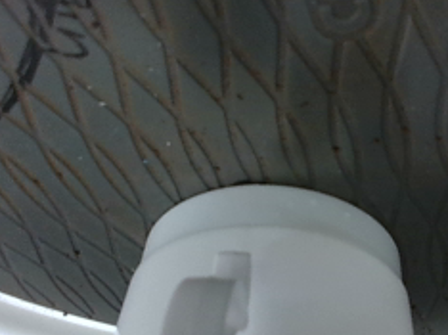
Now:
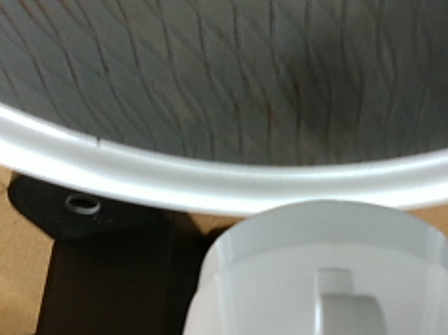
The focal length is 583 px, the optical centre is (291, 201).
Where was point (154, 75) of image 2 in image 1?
[130, 259]
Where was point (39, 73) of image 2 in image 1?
[1, 251]
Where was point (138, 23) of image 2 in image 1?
[114, 215]
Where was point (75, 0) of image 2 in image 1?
[43, 191]
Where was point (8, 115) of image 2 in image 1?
out of view
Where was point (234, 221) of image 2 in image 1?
hidden
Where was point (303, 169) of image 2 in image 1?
out of view
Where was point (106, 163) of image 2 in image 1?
out of view
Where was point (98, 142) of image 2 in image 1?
[65, 314]
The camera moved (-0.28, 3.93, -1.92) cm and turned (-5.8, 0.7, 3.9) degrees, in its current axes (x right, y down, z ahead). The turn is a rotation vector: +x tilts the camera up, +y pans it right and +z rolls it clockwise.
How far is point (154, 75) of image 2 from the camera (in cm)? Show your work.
Same point in image 1: (130, 259)
Lens distortion: small
Without the rotation = (130, 259) rotated by (5.8, -0.7, -3.9) degrees = (126, 211)
Shift in y = 211 - 75 = 136 px
Pixels from centre = 211 - 201 = 10 px
Depth = (focal length · move down - pixels from centre · move ahead) / shift = (583 · 3.93 - 10 · (-1.92)) / 136 = (2291.19 - (-19.2)) / 136 = 2310.39 / 136 = 17.0 cm
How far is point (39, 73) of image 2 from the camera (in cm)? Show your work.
Same point in image 1: (1, 251)
Lens distortion: small
Without the rotation = (1, 251) rotated by (5.8, -0.7, -3.9) degrees = (-4, 212)
Shift in y = 212 - 73 = 139 px
Pixels from centre = 212 - 201 = 11 px
Depth = (focal length · move down - pixels from centre · move ahead) / shift = (583 · 3.93 - 11 · (-1.92)) / 139 = (2291.19 - (-21.12)) / 139 = 2312.31 / 139 = 16.6 cm
